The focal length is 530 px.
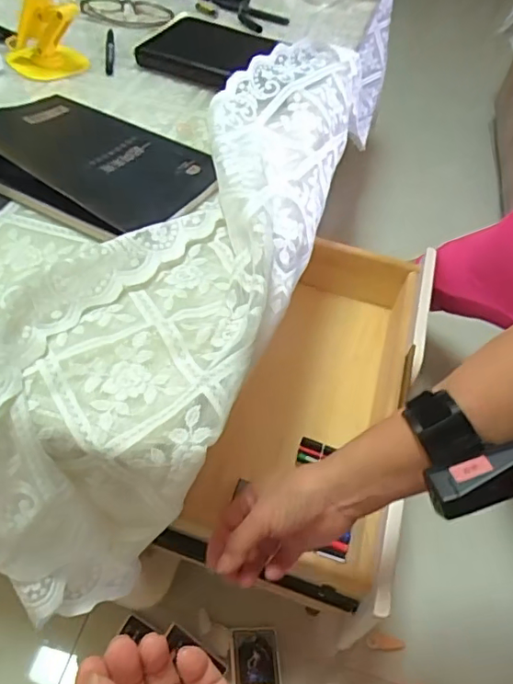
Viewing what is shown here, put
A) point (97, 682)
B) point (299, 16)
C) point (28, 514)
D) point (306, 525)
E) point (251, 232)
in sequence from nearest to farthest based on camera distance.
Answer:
1. point (97, 682)
2. point (28, 514)
3. point (306, 525)
4. point (251, 232)
5. point (299, 16)

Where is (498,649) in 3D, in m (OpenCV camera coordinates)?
(0.318, 0.406, 0.692)

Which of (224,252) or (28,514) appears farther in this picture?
(224,252)

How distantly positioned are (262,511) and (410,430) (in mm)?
125

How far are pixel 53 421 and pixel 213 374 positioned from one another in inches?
4.39

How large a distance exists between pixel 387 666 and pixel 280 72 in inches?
29.87

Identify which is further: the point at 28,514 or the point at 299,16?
the point at 299,16

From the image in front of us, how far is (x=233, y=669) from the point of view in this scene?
2.019 ft

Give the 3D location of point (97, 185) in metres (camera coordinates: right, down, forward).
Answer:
(-0.150, -0.147, 0.507)

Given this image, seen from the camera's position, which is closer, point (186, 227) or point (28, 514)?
point (28, 514)

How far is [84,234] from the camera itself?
1.543 ft

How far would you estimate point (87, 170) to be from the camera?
0.521m

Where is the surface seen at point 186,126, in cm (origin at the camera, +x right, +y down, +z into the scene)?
(-8.2, -24.5, 63.0)

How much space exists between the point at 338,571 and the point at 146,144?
0.480 metres

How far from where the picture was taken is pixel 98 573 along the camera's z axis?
0.422 meters

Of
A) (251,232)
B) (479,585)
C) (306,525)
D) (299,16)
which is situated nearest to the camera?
(306,525)

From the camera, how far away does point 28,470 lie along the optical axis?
0.350m

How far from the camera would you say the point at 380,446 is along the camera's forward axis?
1.284ft

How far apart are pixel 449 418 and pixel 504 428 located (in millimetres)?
36

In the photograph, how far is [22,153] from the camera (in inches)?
19.24

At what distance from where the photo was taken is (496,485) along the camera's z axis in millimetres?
347

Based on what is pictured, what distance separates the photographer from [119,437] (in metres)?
0.338

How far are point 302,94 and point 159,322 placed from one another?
0.410 metres
